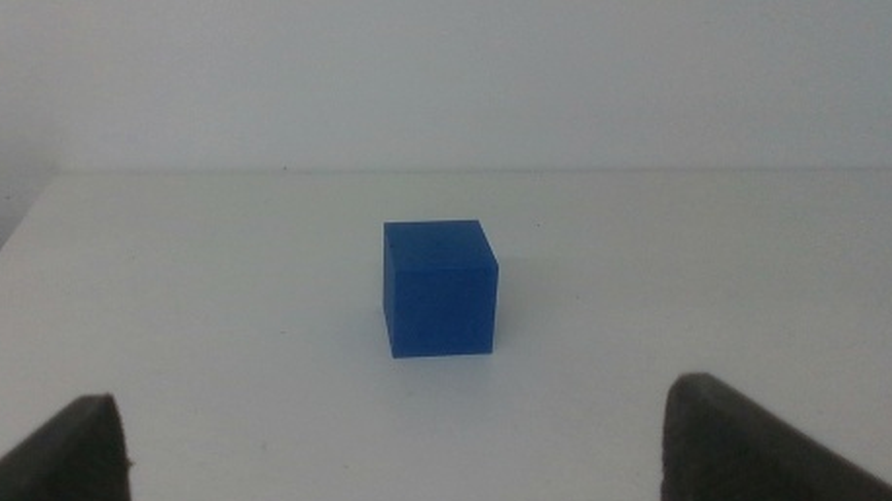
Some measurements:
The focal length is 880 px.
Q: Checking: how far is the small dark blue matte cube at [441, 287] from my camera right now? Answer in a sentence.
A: The distance from the camera to the small dark blue matte cube at [441, 287] is 16.4 in.
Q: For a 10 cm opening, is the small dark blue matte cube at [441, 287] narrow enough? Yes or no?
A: Yes
